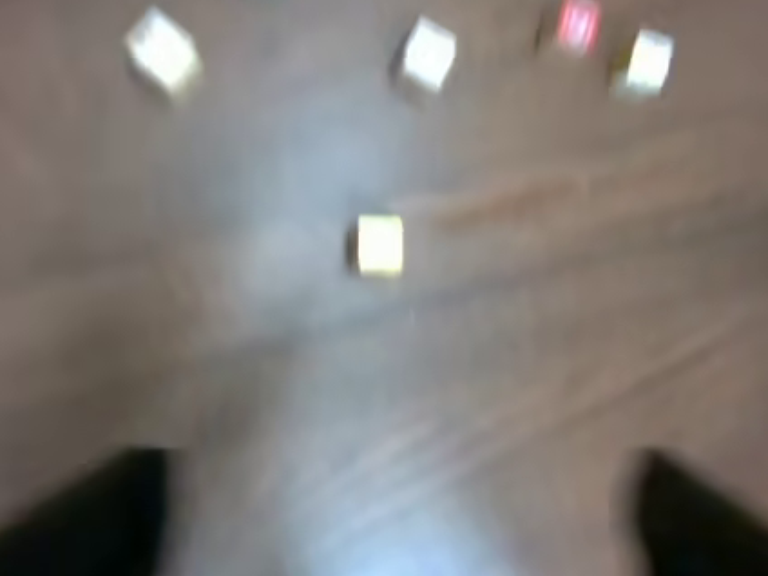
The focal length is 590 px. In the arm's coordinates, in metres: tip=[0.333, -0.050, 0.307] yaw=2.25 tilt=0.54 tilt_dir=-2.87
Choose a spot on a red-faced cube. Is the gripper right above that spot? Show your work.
Red-faced cube: pixel (580, 15)
Where the gripper would land: (268, 333)
Gap right in the picture ≈ 0.218 m
Gap up in the picture ≈ 0.233 m
Picture right, in the arm's axes = (cos(yaw), sin(yaw)) = (cos(2.25), sin(2.25)) = (-0.628, 0.778)
Picture up, in the arm's axes = (-sin(yaw), cos(yaw)) = (-0.778, -0.628)
Move = gap right × picture right + gap up × picture up = 0.218 × (-0.628, 0.778) + 0.233 × (-0.778, -0.628) = (-0.318, 0.023) m
Goal = tip + move = (0.333, -0.050) + (-0.318, 0.023) = (0.015, -0.027) m
Distance to move = √((-0.318)² + 0.023²) = 0.319 m
Lined up (within 0.02 m)? 0.319 ≥ 0.02, so no
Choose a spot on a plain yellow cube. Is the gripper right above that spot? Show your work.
Plain yellow cube: pixel (379, 229)
Where the gripper would land: (268, 333)
Gap right in the picture ≈ 0.069 m
Gap up in the picture ≈ 0.071 m
Picture right, in the arm's axes = (cos(yaw), sin(yaw)) = (cos(2.25), sin(2.25)) = (-0.628, 0.778)
Picture up, in the arm's axes = (-sin(yaw), cos(yaw)) = (-0.778, -0.628)
Move = gap right × picture right + gap up × picture up = 0.069 × (-0.628, 0.778) + 0.071 × (-0.778, -0.628) = (-0.099, 0.009) m
Goal = tip + move = (0.333, -0.050) + (-0.099, 0.009) = (0.234, -0.041) m
Distance to move = √((-0.099)² + 0.009²) = 0.099 m
Lined up (within 0.02 m)? 0.099 ≥ 0.02, so no
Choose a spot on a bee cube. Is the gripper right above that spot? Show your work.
Bee cube: pixel (162, 48)
Where the gripper would land: (268, 333)
Gap right in the picture ≈ -0.070 m
Gap up in the picture ≈ 0.179 m
Picture right, in the arm's axes = (cos(yaw), sin(yaw)) = (cos(2.25), sin(2.25)) = (-0.628, 0.778)
Picture up, in the arm's axes = (-sin(yaw), cos(yaw)) = (-0.778, -0.628)
Move = gap right × picture right + gap up × picture up = -0.070 × (-0.628, 0.778) + 0.179 × (-0.778, -0.628) = (-0.095, -0.167) m
Goal = tip + move = (0.333, -0.050) + (-0.095, -0.167) = (0.238, -0.217) m
Distance to move = √((-0.095)² + (-0.167)²) = 0.192 m
Lined up (within 0.02 m)? 0.192 ≥ 0.02, so no
